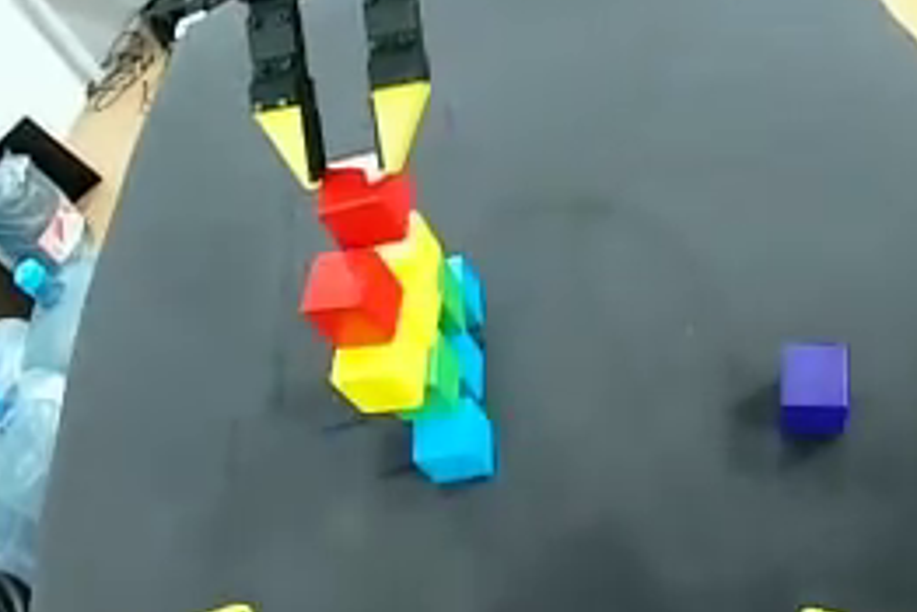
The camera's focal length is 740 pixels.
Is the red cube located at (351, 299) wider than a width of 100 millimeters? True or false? false
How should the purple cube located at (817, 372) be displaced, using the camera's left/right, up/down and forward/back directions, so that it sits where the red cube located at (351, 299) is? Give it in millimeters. 199 left, 30 up, 16 back
